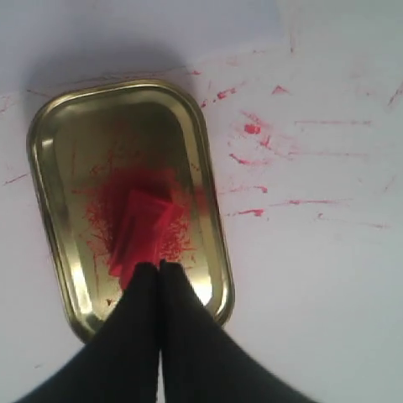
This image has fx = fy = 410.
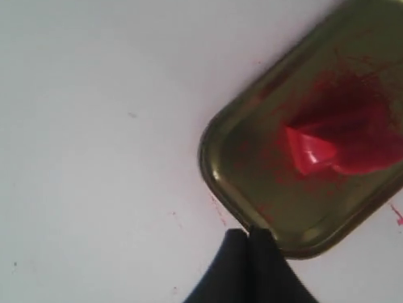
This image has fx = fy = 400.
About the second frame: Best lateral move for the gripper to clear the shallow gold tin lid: left.
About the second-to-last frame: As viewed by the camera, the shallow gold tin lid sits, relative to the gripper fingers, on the left.
